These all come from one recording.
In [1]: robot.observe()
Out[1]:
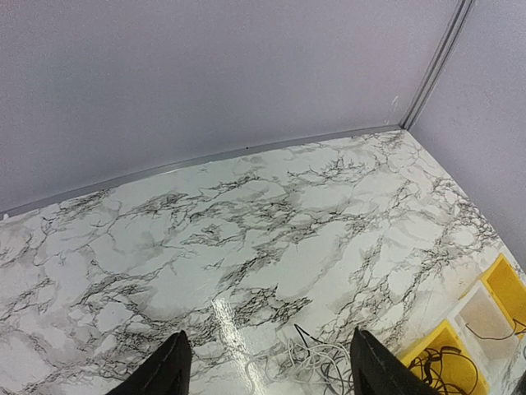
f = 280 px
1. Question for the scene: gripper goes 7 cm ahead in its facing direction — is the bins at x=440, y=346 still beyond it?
Yes
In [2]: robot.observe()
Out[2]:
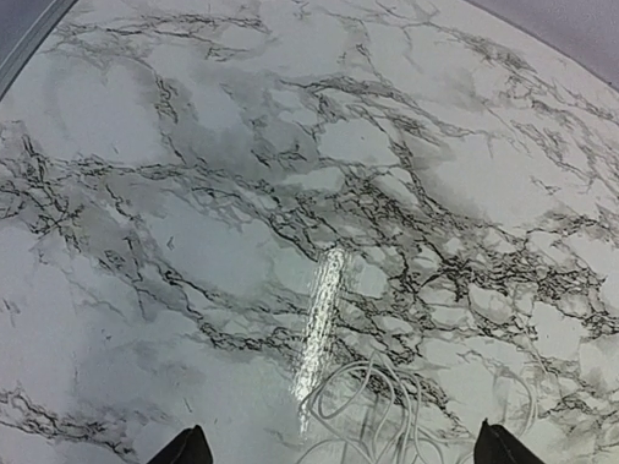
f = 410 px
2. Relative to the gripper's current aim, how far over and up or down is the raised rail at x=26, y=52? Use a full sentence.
The end effector points straight at the raised rail at x=26, y=52 after shifting 25.2 cm left and 12.1 cm up.
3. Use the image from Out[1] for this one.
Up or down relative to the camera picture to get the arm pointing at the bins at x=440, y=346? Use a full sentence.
To face the bins at x=440, y=346 head-on, the arm should shift in its camera frame down.
